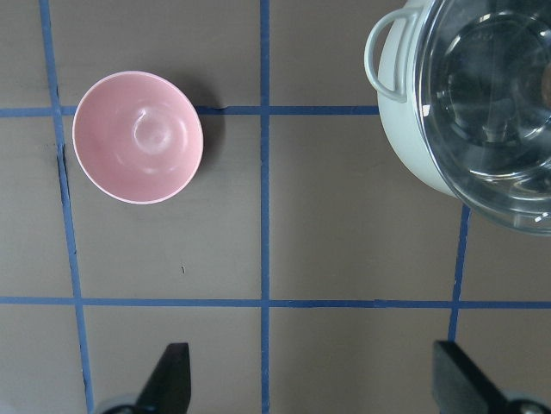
- the lid located at (483, 69) approach depth from the jaw tips: 25.6 cm
- pre-approach end effector alignment for the lid located at (483, 69): 19.4 cm to the right, then 17.1 cm up
